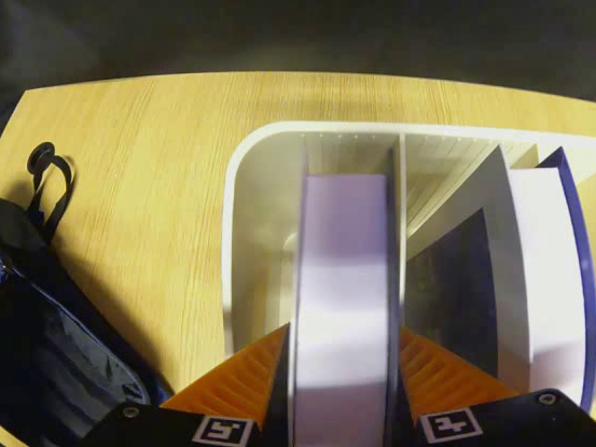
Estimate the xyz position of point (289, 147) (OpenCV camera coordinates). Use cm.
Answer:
(-0.4, -4.2, 16.2)

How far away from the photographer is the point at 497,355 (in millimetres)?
108

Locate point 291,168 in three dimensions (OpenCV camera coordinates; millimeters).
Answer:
(-4, -34, 184)

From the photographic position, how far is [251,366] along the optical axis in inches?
4.63

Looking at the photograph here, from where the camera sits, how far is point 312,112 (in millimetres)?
370

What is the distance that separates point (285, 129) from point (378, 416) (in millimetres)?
140

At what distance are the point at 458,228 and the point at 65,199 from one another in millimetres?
416

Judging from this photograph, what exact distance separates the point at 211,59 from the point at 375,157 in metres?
0.29

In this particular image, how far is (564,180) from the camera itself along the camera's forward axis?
0.10 meters

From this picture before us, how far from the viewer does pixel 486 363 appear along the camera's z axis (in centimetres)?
11.5

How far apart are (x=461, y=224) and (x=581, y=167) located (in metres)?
0.12

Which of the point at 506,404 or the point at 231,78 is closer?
the point at 506,404

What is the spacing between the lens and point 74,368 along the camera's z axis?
0.27 meters

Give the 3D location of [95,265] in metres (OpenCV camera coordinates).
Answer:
(-0.225, 0.060, 0.333)

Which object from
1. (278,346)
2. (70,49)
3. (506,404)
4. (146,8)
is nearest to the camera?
(506,404)

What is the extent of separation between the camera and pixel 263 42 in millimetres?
308

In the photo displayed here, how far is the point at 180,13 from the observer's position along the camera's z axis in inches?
9.63

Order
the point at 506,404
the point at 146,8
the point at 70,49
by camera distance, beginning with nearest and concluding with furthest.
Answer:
the point at 506,404
the point at 146,8
the point at 70,49

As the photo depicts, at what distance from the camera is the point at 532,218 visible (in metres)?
0.10

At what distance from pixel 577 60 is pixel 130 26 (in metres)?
0.48

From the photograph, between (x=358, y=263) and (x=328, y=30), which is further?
(x=328, y=30)

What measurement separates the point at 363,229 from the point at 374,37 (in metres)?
0.25

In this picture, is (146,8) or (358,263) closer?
(358,263)
